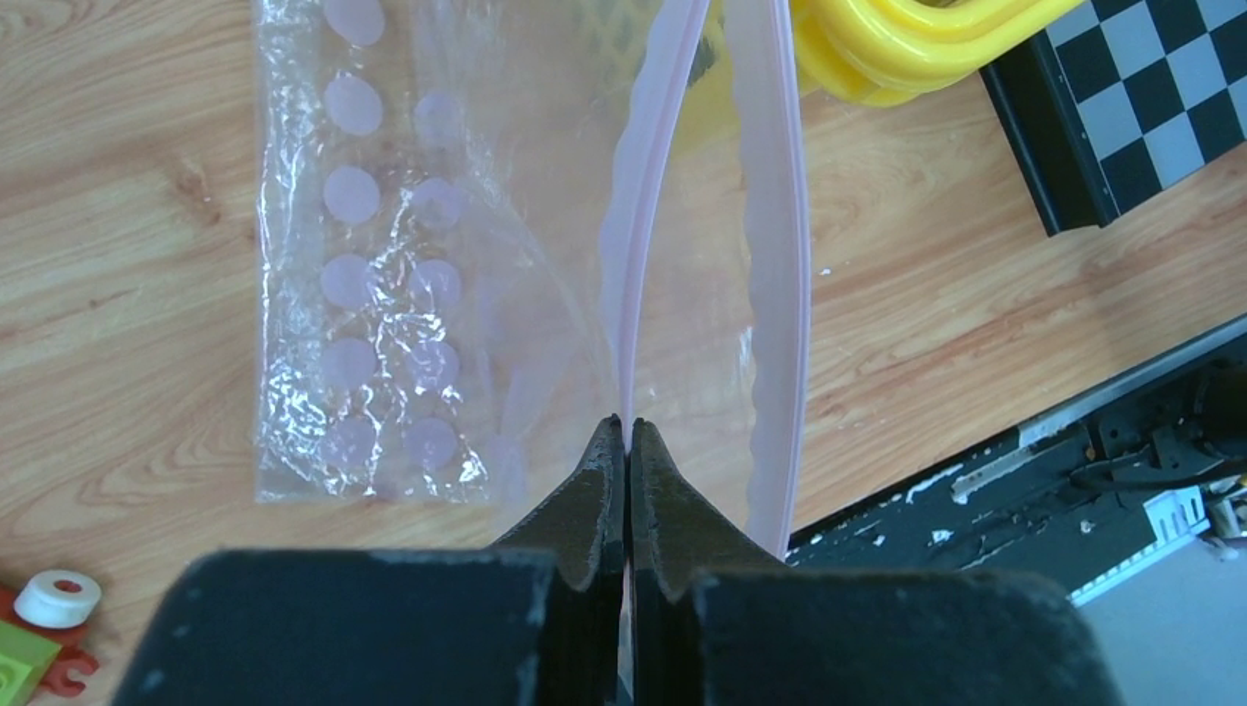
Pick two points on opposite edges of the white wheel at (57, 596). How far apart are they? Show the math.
True size ≈ 2.6 cm
Endpoints: (57, 571), (57, 628)
Size in the image = 628 - 571 = 57 px
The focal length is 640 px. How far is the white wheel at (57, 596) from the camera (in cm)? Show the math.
Distance from the camera = focal length * true size / size in the image = 640 * 2.6 / 57 = 29.2 cm
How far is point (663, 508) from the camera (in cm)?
9.3
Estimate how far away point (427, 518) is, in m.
0.331
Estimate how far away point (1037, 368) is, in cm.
40.8
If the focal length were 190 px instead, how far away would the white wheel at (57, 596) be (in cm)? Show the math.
Distance from the camera = focal length * true size / size in the image = 190 * 2.6 / 57 = 8.7 cm
